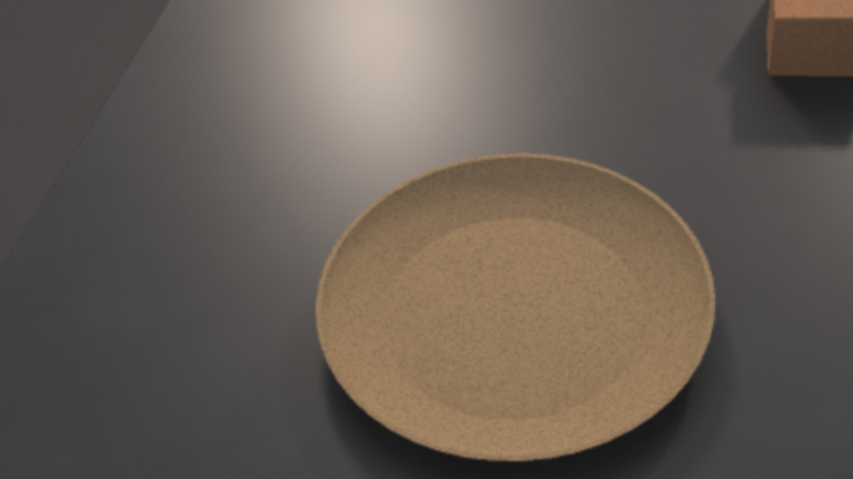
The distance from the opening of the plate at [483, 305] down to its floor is 2 centimetres.
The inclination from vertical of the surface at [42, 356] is 90 deg.
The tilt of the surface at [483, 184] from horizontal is 28 deg.
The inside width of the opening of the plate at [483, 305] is 22 centimetres.
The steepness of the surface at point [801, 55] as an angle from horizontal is 90 deg.
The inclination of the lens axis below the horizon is 47 deg.
